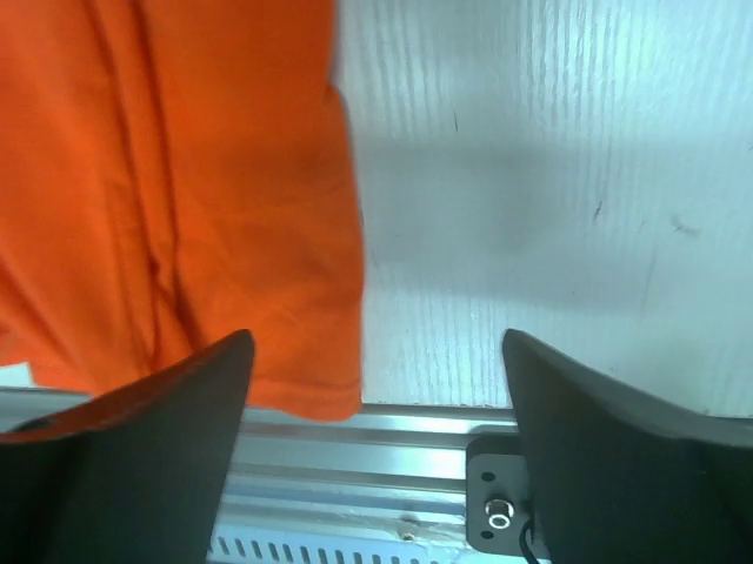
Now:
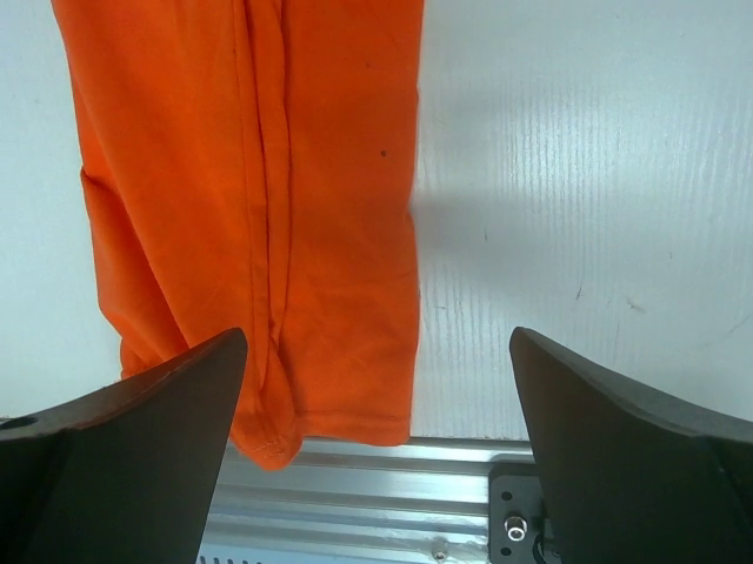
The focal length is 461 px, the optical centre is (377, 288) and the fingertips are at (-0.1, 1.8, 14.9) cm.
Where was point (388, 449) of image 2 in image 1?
[335, 423]
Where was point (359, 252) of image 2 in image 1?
[265, 156]
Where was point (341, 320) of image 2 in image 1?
[253, 257]
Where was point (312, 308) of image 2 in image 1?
[211, 241]
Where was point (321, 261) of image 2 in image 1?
[213, 172]
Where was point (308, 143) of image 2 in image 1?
out of view
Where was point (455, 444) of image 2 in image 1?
[423, 412]
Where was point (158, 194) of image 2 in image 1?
out of view
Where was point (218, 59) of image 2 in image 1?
out of view
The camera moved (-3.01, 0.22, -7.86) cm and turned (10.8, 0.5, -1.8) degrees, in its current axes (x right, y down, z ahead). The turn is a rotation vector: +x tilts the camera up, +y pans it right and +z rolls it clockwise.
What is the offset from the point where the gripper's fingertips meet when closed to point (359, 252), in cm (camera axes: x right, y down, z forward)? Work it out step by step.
In image 1: (265, 156)
Lens distortion: small
Corrected for the turn = (265, 156) rotated by (-10.8, -0.5, 1.8) degrees = (267, 243)
Parallax in x = 267 − 359 = -92 px
Pixels from centre = 267 − 377 = -110 px
Depth = (focal length × move right − pixels from centre × move ahead) / parallax = (461 × (-3.01) − (-110) × (-7.86)) / (-92) = (-1387.61 − 864.6) / (-92) = -2252.21 / (-92) = 24.5 cm
Right of the camera = (x − centre x) × depth / focal length = (359 − 377) × 24.5 / 461 = -1.0 cm
Down from the camera = (y − centre y) × depth / focal length = (252 − 288) × 24.5 / 461 = -1.9 cm
Offset = (right, down, depth) − fingertips = (-1.0, -1.9, 24.5) − (-0.1, 1.8, 14.9) = (-0.9, -3.7, 9.6) cm
Between the fingers? no
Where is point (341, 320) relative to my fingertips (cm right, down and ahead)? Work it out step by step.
In image 1: (253, 257)
Lens distortion: small
Corrected for the turn = (253, 257) rotated by (-10.8, -0.5, 1.8) degrees = (248, 340)
Parallax in x = 248 − 341 = -93 px
Pixels from centre = 248 − 377 = -129 px
Depth = (focal length × move right − pixels from centre × move ahead) / parallax = (461 × (-3.01) − (-129) × (-7.86)) / (-93) = (-1387.61 − 1013.94) / (-93) = -2401.55 / (-93) = 25.8 cm
Right of the camera = (x − centre x) × depth / focal length = (341 − 377) × 25.8 / 461 = -2.0 cm
Down from the camera = (y − centre y) × depth / focal length = (320 − 288) × 25.8 / 461 = 1.8 cm
Offset = (right, down, depth) − fingertips = (-2.0, 1.8, 25.8) − (-0.1, 1.8, 14.9) = (-1.9, 0.0, 10.9) cm
Between the fingers? no
